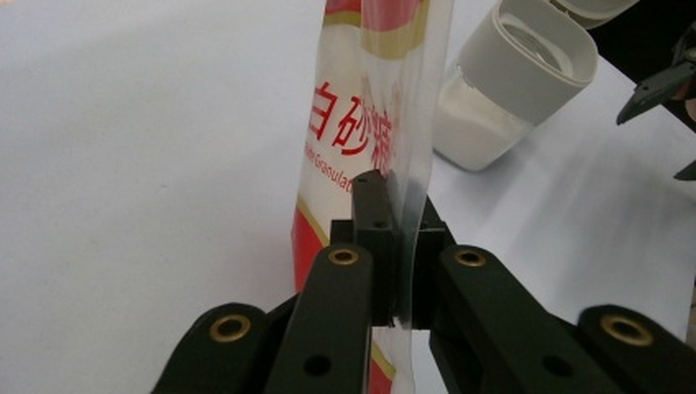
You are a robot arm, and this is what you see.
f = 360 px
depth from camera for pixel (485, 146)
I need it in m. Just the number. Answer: 0.259
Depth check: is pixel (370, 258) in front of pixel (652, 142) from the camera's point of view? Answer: yes
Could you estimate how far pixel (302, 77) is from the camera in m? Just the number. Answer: 0.276
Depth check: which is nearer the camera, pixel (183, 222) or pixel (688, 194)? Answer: pixel (183, 222)
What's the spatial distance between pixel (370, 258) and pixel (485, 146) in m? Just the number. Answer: 0.213
